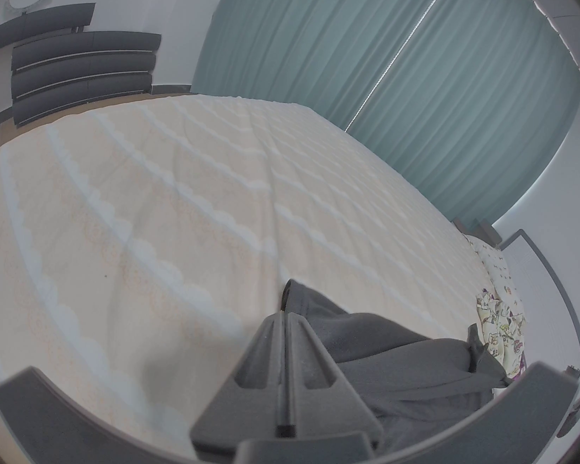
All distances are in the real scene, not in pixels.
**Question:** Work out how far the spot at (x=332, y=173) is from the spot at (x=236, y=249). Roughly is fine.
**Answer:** They're about 32 centimeters apart.

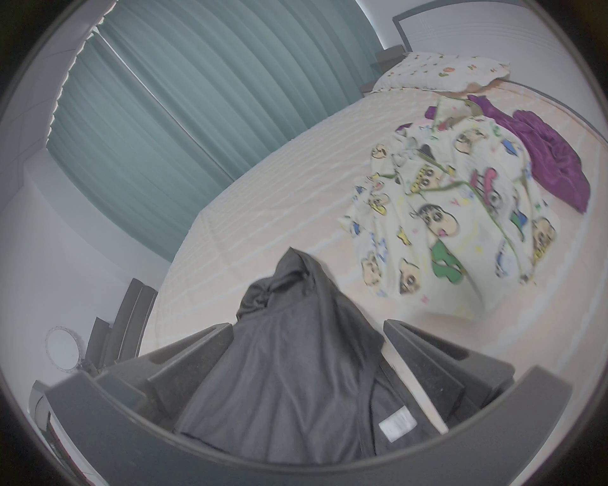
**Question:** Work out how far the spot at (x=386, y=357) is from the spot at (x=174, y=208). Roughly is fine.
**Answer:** They're about 208 centimeters apart.

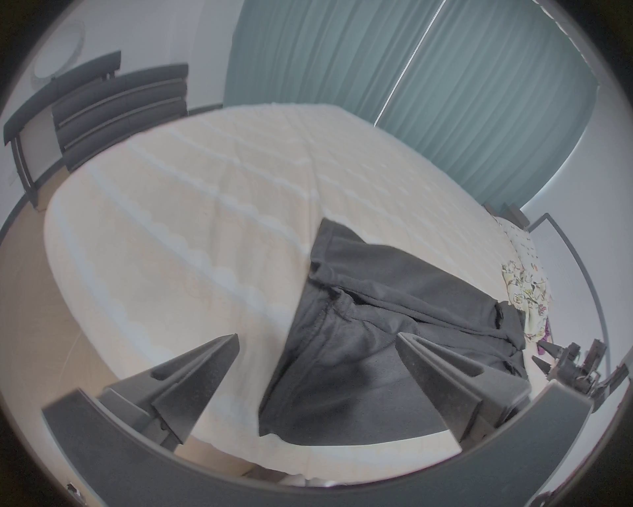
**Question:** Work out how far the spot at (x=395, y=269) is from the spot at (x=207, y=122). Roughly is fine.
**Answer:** They're about 46 centimeters apart.

